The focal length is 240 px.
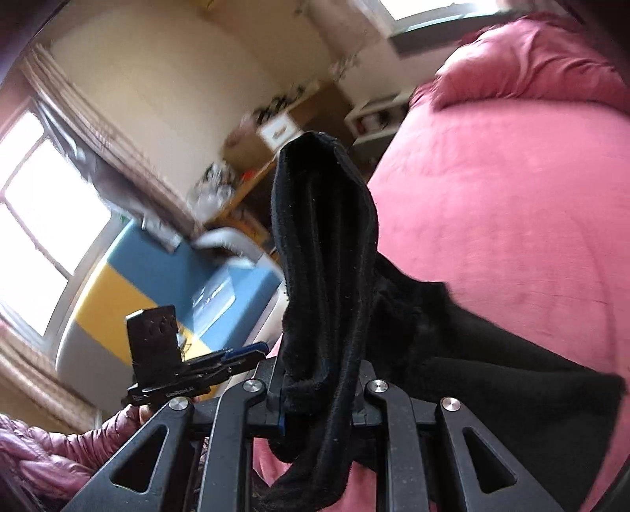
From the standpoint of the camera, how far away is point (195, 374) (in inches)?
7.52

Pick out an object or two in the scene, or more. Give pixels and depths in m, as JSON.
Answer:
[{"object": "pants", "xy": [326, 252], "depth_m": 0.104}, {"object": "bed", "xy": [512, 196], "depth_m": 0.312}]

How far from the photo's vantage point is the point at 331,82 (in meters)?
1.46

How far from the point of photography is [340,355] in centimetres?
8.7

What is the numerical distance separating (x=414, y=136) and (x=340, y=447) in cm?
84.9

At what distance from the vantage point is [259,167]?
1.31 meters

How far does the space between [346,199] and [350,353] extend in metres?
0.07

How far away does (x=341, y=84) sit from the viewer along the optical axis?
1.43 m

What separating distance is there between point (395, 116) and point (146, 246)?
176.6 cm

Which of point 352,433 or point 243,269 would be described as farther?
point 243,269

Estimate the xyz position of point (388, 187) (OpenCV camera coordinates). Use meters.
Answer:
(0.186, -0.212, 0.556)

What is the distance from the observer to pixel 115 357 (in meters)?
0.90

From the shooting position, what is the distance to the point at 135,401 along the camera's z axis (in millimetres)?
182

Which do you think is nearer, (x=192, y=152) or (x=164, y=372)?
(x=164, y=372)

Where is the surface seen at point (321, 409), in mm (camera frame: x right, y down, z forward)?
(3, 50, 80)

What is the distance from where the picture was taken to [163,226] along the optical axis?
1098 mm

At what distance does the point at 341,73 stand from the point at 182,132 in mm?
1239

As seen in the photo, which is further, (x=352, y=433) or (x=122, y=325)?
(x=122, y=325)
